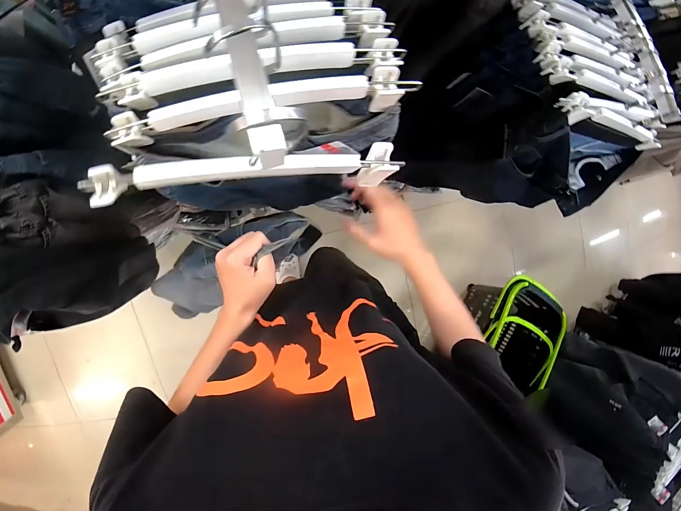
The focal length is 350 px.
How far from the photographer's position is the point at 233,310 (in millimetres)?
370

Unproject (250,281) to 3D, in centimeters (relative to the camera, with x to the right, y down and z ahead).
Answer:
(-9.7, 2.8, 36.4)

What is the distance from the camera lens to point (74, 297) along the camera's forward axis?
17.05 inches

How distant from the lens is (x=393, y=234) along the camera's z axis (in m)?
0.43

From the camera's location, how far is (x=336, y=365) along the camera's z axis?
0.30 m

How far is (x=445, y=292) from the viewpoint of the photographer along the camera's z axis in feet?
1.39

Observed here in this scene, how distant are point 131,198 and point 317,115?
580mm

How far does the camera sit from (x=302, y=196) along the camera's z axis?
578mm

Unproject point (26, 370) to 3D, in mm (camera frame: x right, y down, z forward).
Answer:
(-1824, 662, 1297)

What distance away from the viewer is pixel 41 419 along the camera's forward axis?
142.9 centimetres

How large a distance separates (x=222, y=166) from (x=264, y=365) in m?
0.18

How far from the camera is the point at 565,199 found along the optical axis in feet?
1.82

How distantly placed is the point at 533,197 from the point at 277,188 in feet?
1.87

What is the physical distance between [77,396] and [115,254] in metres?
1.61

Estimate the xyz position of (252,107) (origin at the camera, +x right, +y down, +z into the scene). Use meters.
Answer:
(-0.047, -0.084, 0.176)

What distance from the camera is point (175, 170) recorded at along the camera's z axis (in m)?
0.26
